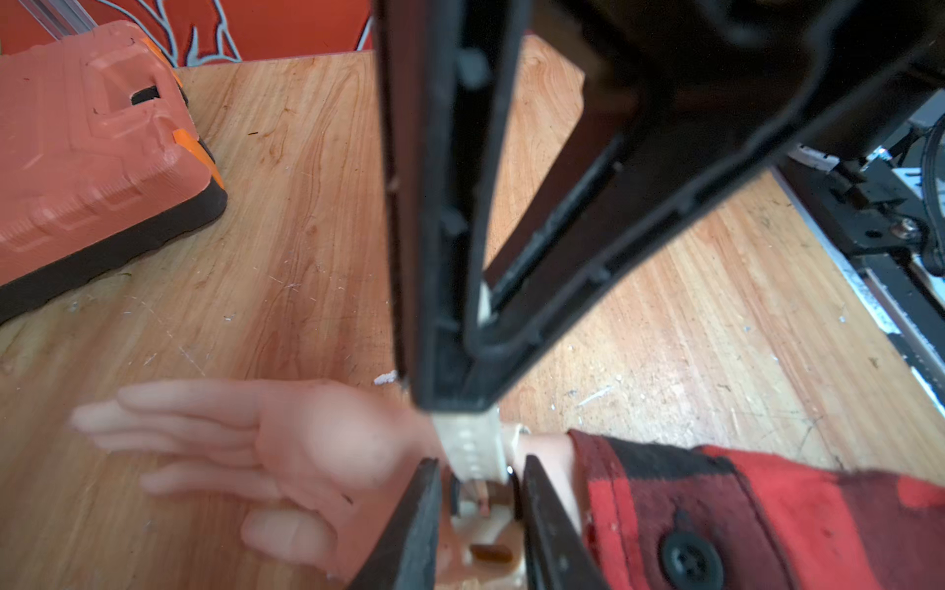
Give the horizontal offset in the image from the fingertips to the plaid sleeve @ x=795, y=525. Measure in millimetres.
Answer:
Approximately 103 millimetres to the right.
